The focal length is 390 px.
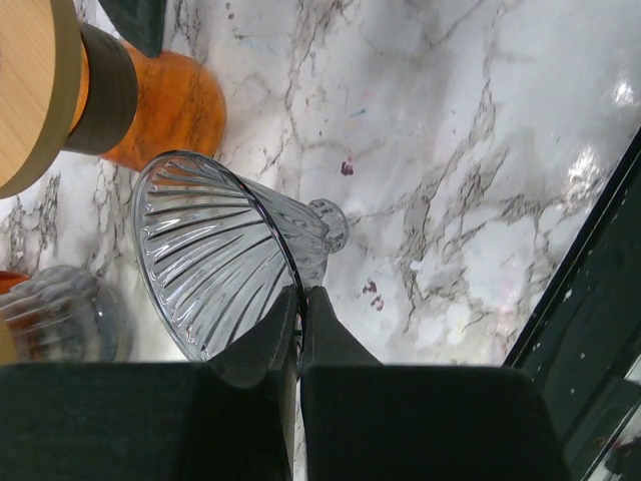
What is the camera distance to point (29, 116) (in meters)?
0.151

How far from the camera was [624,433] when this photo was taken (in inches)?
8.70

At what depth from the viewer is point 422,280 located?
9.84 inches

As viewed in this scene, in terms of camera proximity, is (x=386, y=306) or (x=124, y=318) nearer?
(x=386, y=306)

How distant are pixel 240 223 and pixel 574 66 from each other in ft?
0.655

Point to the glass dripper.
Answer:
(225, 256)

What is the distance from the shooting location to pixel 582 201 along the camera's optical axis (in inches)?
8.59

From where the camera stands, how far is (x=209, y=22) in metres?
0.279

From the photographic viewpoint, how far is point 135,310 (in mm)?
325

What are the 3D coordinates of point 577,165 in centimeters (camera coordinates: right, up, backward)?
(14.2, 4.4, -21.7)

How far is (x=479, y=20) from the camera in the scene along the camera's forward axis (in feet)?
0.740

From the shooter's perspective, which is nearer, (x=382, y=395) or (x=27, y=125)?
(x=382, y=395)

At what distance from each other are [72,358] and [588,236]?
0.348m

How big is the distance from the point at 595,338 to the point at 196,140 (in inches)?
11.40

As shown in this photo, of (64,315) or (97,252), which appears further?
(97,252)

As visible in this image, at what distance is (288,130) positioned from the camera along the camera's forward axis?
0.268 m

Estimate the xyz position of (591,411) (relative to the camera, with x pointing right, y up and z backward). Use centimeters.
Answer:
(15.6, -9.7, -22.6)
